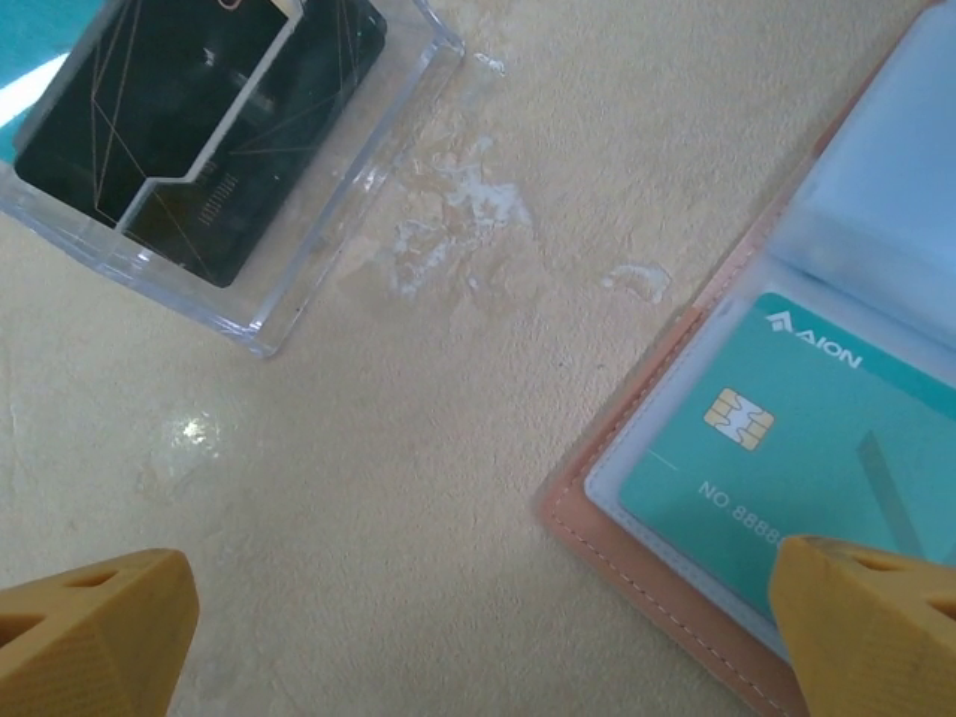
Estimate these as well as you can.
the card holder seen at [613, 542] left/right of gripper - Right
gripper advance to level with the card holder seen at [613, 542] - 1 inch
